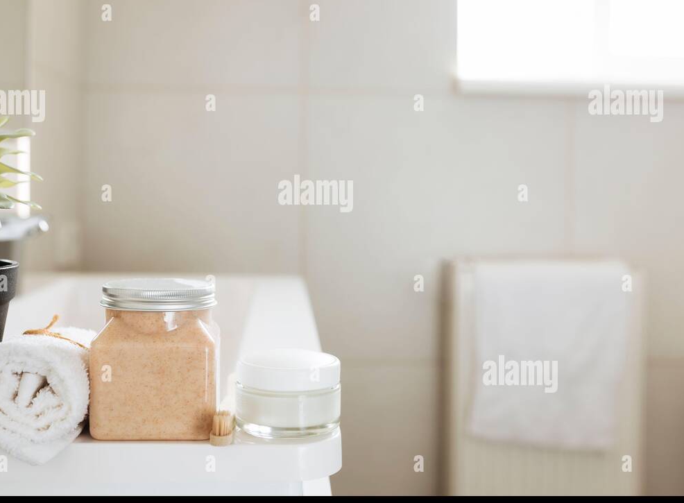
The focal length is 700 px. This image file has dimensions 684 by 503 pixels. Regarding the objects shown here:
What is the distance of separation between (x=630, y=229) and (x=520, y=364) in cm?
42

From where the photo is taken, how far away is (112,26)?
147 centimetres

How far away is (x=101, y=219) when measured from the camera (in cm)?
150

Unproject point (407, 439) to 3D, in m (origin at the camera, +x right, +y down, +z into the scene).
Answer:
(0.15, 0.42, 1.58)

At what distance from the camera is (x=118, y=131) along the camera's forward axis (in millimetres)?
1488

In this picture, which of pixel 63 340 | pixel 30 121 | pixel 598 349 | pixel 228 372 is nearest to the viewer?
pixel 63 340

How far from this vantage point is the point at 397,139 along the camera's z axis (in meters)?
1.53

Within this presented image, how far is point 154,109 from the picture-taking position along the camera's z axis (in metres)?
1.49

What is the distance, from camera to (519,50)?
5.37ft

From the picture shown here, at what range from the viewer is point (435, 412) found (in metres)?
1.58

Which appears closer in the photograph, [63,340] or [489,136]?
[63,340]

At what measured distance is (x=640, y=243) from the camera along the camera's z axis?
62.9 inches

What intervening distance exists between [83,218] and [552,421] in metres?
1.08

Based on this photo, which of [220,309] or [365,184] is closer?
[220,309]

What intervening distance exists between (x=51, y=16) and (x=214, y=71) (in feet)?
1.18

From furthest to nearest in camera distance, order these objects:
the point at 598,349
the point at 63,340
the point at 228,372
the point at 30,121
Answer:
1. the point at 598,349
2. the point at 30,121
3. the point at 228,372
4. the point at 63,340

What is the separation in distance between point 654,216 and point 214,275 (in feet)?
3.26

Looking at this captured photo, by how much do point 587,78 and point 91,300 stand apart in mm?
1128

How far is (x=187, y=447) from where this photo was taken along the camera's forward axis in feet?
1.43

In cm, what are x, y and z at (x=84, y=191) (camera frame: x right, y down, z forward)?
(-56, -13, 149)

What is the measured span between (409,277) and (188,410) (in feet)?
3.76

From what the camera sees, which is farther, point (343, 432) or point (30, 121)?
point (343, 432)

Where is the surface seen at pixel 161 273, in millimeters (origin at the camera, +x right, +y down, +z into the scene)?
(-384, 46, 1472)
